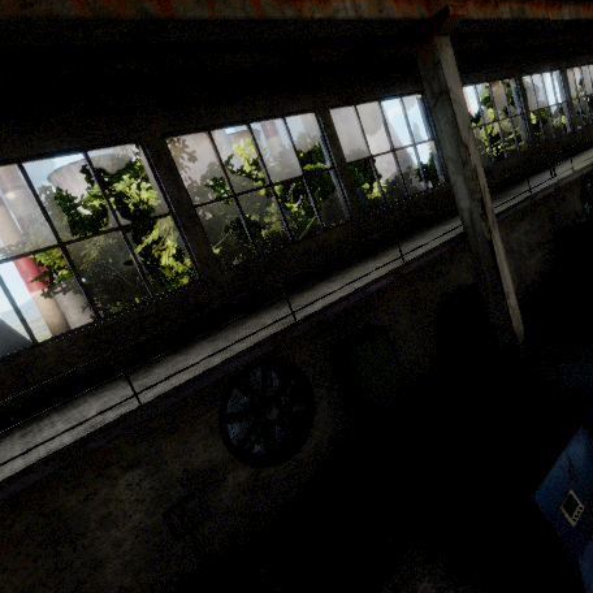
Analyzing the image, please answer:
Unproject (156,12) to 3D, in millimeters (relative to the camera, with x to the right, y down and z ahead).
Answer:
(-1445, -2996, 4803)

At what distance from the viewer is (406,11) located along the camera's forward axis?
23.2 feet

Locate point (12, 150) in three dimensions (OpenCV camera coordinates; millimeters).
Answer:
(-4067, -2084, 6614)

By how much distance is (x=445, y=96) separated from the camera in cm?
768

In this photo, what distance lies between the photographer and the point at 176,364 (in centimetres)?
624

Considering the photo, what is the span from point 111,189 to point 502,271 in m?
12.5

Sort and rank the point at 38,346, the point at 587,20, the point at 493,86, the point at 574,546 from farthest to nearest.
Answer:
the point at 493,86 > the point at 587,20 > the point at 38,346 > the point at 574,546

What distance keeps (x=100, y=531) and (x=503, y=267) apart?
28.5 feet

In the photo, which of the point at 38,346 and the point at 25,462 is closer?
the point at 25,462

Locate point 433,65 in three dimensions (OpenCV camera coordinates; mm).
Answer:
(2538, -4157, 7653)

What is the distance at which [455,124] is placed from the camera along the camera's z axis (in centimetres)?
770

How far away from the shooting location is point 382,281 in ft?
23.5

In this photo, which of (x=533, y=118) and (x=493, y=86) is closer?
(x=533, y=118)

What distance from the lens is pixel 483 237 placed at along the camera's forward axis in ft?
26.4

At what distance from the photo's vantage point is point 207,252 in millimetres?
8059

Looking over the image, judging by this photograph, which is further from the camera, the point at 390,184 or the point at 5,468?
the point at 390,184

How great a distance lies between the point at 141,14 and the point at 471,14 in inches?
259

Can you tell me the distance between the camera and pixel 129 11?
4.65m

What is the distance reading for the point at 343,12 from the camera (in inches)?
248

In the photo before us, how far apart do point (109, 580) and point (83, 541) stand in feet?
2.68

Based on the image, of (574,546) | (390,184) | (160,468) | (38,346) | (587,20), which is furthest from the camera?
(390,184)

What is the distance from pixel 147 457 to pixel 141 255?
8061 millimetres

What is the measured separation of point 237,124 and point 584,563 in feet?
29.2
